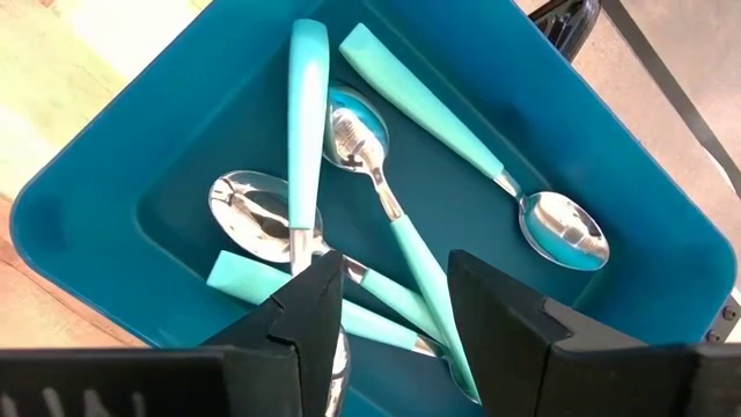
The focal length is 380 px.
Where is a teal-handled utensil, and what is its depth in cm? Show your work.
Pixel: (562, 232)
Edges: (340, 45), (602, 265)
Apparent span = √((602 - 340)² + (265 - 45)²) = 342 px
Real span ≈ 19.3 cm
Distance = focal length · real span / apparent span = 380 · 19.3 / 342 = 21.4 cm
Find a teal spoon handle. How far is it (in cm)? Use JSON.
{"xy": [240, 277], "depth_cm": 17.7}
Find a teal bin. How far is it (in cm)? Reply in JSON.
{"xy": [119, 235], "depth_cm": 17.0}
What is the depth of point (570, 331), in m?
0.063
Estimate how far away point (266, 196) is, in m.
0.172
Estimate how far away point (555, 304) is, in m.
0.074
